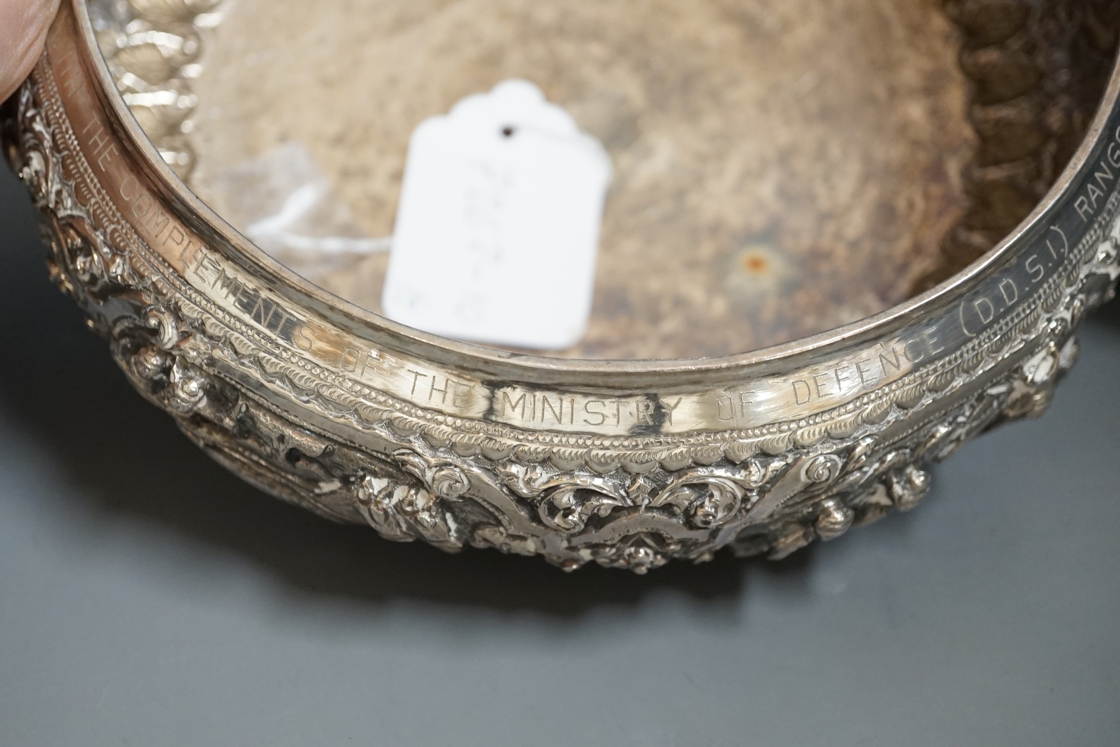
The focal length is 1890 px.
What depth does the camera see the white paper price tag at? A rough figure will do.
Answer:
Approximately 13 inches.
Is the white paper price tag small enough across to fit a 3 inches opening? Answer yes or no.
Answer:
Yes.
